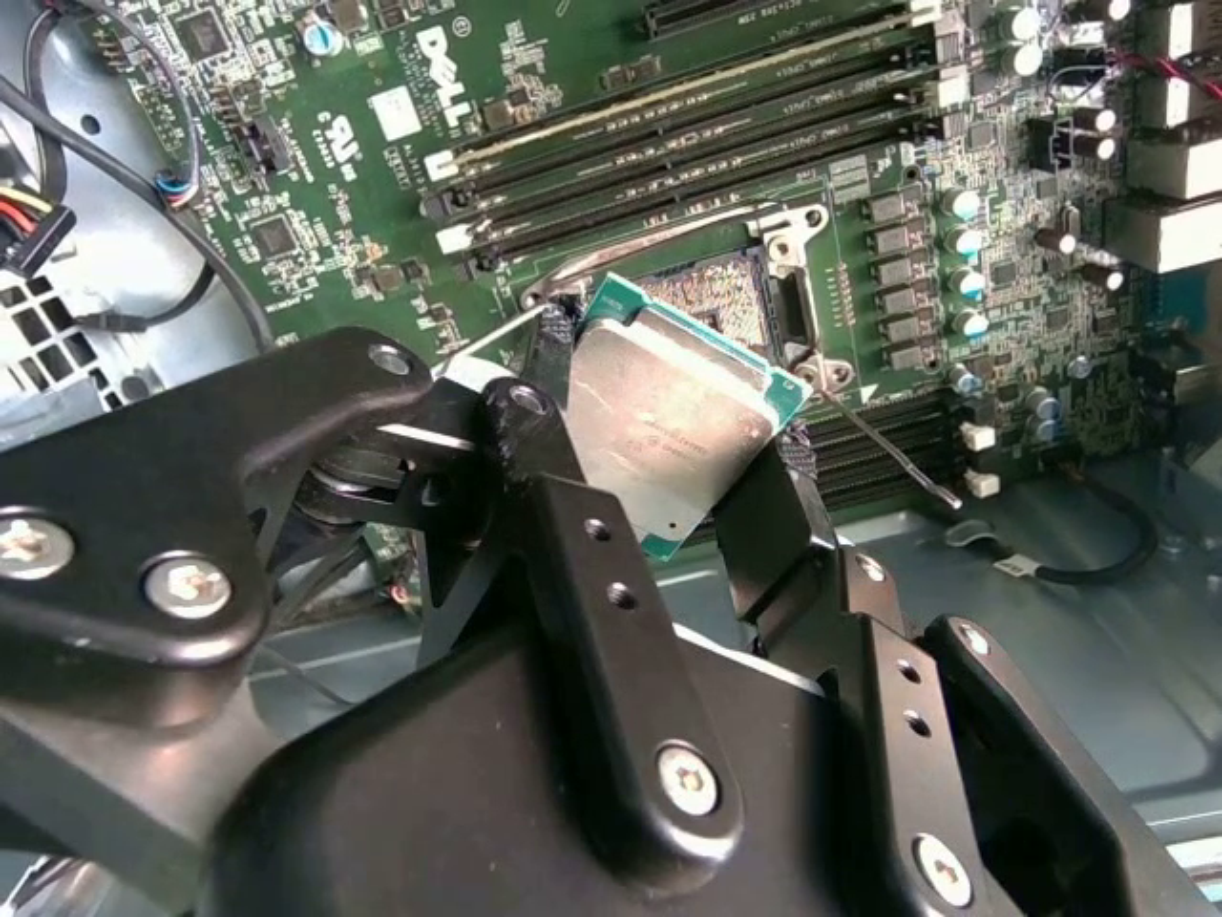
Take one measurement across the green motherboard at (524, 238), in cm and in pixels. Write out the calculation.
Actual span ≈ 28.8 cm
Edges: (212, 238), (1096, 238)
Apparent span = 1096 - 212 = 884 px
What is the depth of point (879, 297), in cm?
25.0
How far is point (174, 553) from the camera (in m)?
0.064
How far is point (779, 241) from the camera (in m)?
0.240
